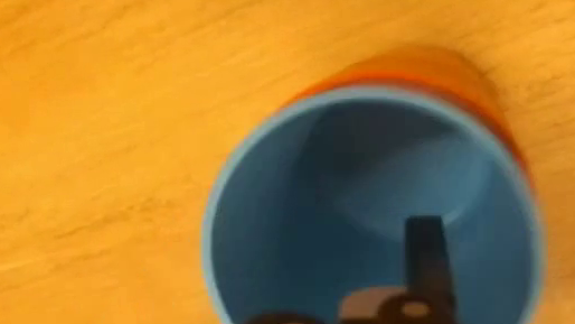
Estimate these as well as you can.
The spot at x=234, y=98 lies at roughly 0.298 m from the camera.
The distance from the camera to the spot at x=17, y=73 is 0.318 m.
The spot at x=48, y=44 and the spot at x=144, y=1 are 0.042 m apart.
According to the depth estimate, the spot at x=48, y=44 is 0.310 m from the camera.
